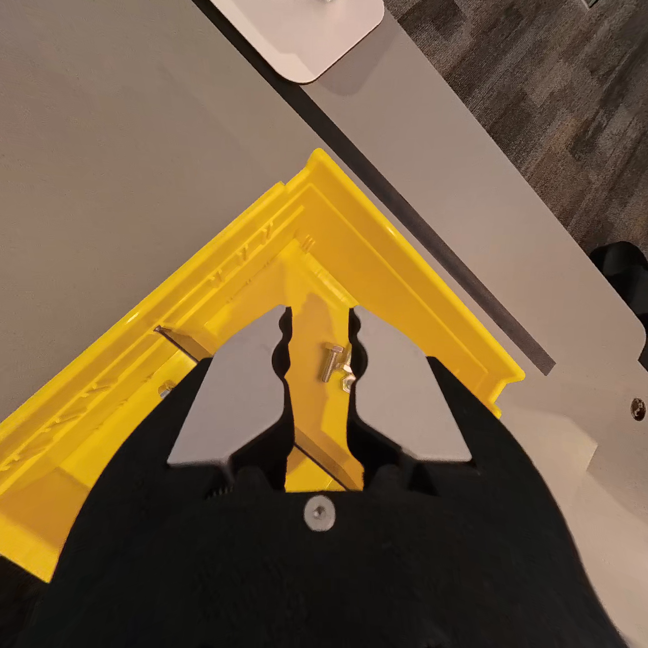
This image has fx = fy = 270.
* **nearer item, the spot at pixel (411, 22) vs the spot at pixel (596, 246):** The spot at pixel (411, 22)
* **deeper object, the spot at pixel (438, 457) vs the spot at pixel (138, 122):** The spot at pixel (138, 122)
* **the spot at pixel (251, 423) distance from lens:** 0.07 meters
* **the spot at pixel (268, 398) camera range:** 0.08 meters
* **the spot at pixel (268, 398) → the spot at pixel (579, 9) length:** 2.75 meters
* **estimated 3D distance, the spot at pixel (251, 423) to the spot at pixel (596, 246):** 2.04 meters
* **depth at the spot at pixel (579, 9):** 1.54 meters
* **spatial distance the spot at pixel (138, 122) to the spot at pixel (438, 457):** 0.32 meters
